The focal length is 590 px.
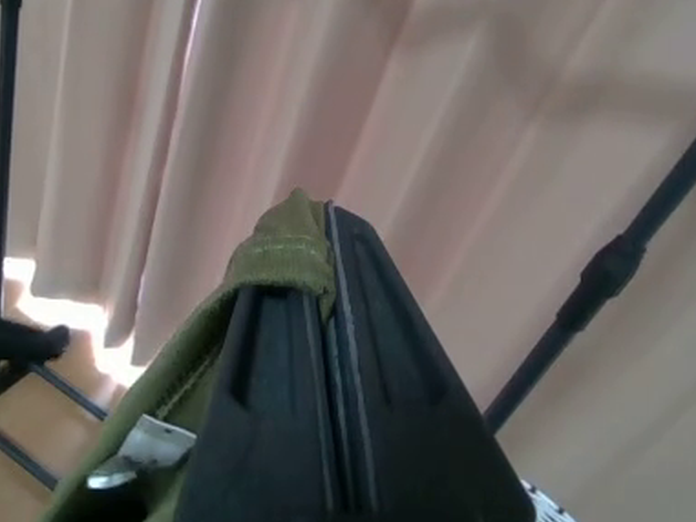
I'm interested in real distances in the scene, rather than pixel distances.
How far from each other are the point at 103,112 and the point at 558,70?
66.9 centimetres

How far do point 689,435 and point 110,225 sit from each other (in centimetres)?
103.4

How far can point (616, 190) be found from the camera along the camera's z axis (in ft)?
2.617

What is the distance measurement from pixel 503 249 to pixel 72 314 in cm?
87.7

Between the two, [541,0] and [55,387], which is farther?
[55,387]

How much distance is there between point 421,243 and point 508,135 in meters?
0.204

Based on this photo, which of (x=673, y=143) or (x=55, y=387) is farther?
(x=55, y=387)

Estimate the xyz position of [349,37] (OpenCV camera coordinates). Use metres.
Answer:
(0.000, -0.286, 0.751)

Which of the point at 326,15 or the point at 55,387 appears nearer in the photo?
the point at 326,15

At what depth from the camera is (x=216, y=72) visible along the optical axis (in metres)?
0.814

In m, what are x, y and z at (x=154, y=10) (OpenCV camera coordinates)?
(-0.282, -0.366, 0.816)

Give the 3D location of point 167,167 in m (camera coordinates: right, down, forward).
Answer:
(-0.299, -0.156, 0.938)

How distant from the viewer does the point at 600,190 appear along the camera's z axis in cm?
80.1

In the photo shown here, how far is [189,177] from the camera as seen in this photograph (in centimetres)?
92.5

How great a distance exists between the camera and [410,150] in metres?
0.839

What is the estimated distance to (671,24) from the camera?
0.676m

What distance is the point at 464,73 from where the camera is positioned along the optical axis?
2.503 ft

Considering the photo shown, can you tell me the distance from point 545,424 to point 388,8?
703 millimetres

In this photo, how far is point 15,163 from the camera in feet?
3.513

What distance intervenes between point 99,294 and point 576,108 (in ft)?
3.075

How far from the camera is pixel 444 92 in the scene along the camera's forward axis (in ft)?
2.572
